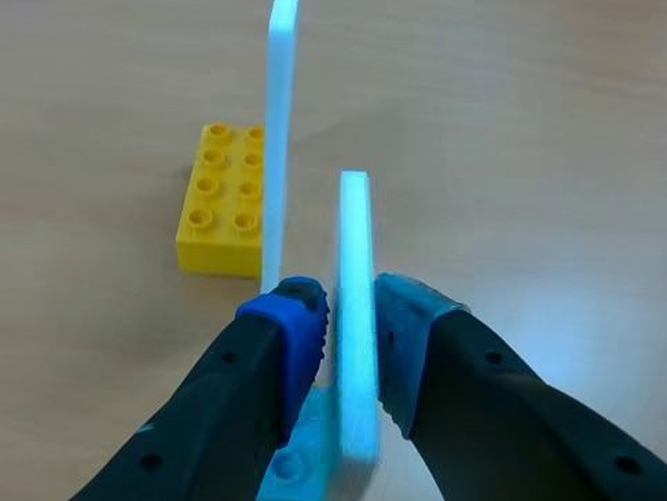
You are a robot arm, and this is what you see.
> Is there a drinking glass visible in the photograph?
No, there is not.
> The surface at 579,37: less than 60cm from camera?
Yes
> Give the 3D distance separating the surface at 666,165 and the yellow brick at 222,197.
21.2cm
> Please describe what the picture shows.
The picture shows a two-fingered gripper with blue fingertips above a pale wood-toned surface, with a yellow studded brick, a partly hidden light blue studded piece and slender light blue upright pieces nearby.
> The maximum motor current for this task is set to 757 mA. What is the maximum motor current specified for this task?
The maximum motor current is 757 mA.
> Which is nearest the camera out of the yellow brick at 222,197 and the surface at 666,165?
The yellow brick at 222,197
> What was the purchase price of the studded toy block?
The price of the block cannot be determined from the photograph.
> From where this photo was taken, how far away is the surface at 131,161?
22.2cm
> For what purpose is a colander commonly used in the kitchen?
A colander is commonly used to drain water from foods such as pasta or washed vegetables.
